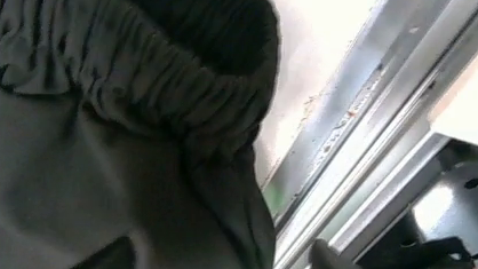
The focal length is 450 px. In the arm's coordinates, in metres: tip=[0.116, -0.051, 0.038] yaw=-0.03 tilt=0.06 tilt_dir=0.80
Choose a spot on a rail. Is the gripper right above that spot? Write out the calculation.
Rail: pixel (388, 134)
Spot straight below the gripper: (220, 238)
Error right in the picture ~ 0.067 m
Error up in the picture ~ 0.010 m
Picture right, in the arm's axes = (cos(yaw), sin(yaw)) = (cos(-0.03), sin(-0.03)) = (1.000, -0.030)
Picture up, in the arm's axes = (-sin(yaw), cos(yaw)) = (0.030, 1.000)
Move = error right * picture right + error up * picture up = 0.067 * (1.000, -0.030) + 0.010 * (0.030, 1.000) = (0.067, 0.008) m
Target = tip + move = (0.116, -0.051) + (0.067, 0.008) = (0.183, -0.043) m
Length of the move = sqrt(0.067**2 + 0.008**2) = 0.067 m
Lined up (within 0.02 m)? 0.067 >= 0.02, so no
